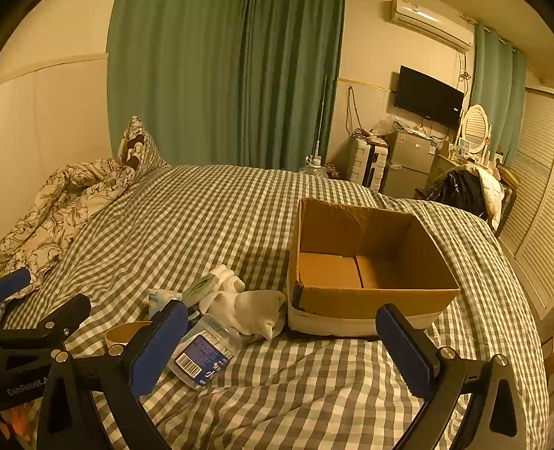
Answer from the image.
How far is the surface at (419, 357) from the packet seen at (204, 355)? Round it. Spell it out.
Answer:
twenty-three centimetres
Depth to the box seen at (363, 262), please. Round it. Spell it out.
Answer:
forty centimetres
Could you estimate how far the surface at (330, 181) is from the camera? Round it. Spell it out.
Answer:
sixty-seven centimetres
